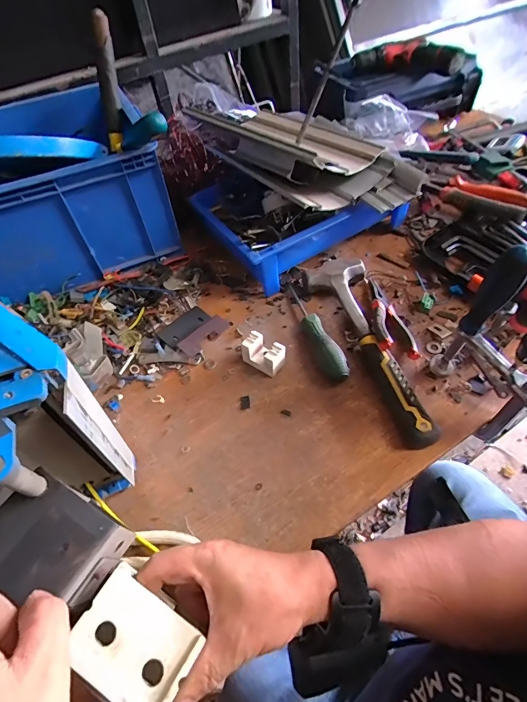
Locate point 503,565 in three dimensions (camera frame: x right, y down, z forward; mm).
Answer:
(168, 150, 266)

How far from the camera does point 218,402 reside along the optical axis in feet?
1.584

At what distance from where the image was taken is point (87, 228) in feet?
1.846

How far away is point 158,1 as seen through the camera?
87.2 centimetres

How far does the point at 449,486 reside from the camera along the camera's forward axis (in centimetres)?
58.5

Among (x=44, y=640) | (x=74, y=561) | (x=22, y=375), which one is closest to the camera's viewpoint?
(x=44, y=640)

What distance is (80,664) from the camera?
0.230 meters

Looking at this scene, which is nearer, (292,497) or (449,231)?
(292,497)

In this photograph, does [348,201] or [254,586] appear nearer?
[254,586]

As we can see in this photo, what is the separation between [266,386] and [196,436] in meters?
0.108

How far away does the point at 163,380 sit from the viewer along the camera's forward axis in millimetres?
509

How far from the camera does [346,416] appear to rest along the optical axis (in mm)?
455

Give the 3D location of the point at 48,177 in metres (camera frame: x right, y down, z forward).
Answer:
(-0.280, -0.227, 0.495)

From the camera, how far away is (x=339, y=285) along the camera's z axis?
21.92 inches

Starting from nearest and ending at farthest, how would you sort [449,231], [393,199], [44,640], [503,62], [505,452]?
[44,640] < [393,199] < [449,231] < [505,452] < [503,62]

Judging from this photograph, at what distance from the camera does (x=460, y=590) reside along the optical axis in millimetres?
263

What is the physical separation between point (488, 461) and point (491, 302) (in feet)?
2.665

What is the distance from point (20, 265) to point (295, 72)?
2.657 ft

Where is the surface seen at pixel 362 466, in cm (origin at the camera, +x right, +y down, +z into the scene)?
(11.0, 12.8, 42.2)

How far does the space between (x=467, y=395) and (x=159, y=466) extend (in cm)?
37.8

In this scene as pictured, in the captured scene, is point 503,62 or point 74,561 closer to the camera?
point 74,561

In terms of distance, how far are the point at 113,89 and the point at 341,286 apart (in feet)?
1.556

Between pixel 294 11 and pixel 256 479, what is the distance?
1008 mm
